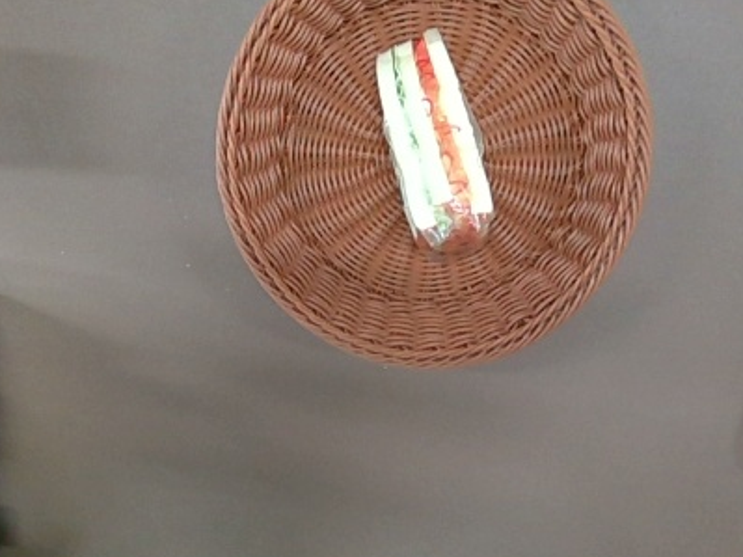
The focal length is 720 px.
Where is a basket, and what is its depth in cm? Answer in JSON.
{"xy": [319, 256], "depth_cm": 55.3}
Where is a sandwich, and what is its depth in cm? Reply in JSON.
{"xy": [432, 142], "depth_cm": 44.1}
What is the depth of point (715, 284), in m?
0.55
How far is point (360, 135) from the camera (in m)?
0.52
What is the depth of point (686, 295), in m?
0.56
